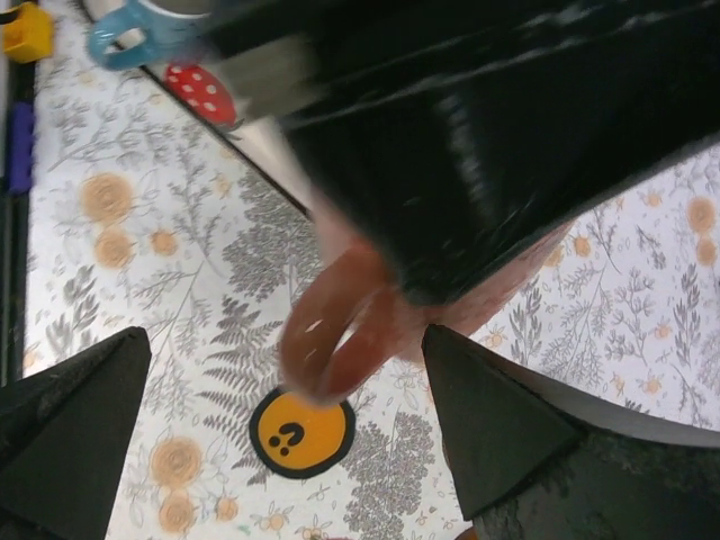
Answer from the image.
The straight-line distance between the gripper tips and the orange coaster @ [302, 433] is 0.285 meters.
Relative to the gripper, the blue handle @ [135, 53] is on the left.
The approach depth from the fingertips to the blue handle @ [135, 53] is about 0.255 meters.
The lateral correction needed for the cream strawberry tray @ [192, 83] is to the left.
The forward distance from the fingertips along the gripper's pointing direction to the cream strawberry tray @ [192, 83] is 0.291 meters.
